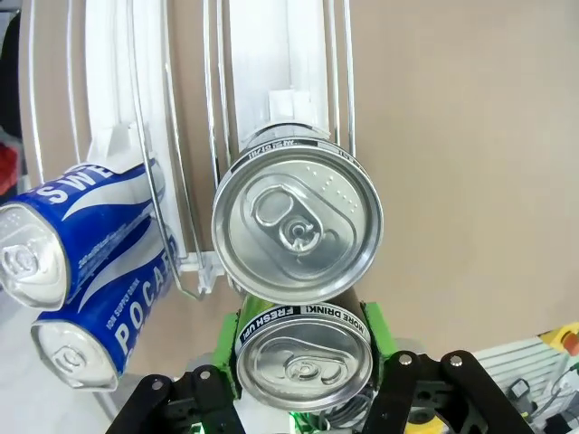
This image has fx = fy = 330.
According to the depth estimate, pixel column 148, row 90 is 20.7 centimeters from the camera.
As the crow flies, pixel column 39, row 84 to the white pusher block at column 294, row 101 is 21.8 centimeters.
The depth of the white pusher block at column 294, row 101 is 21.6 centimeters.
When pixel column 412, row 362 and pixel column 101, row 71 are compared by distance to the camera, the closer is pixel column 412, row 362.
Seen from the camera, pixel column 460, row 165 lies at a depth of 24.5 centimeters.
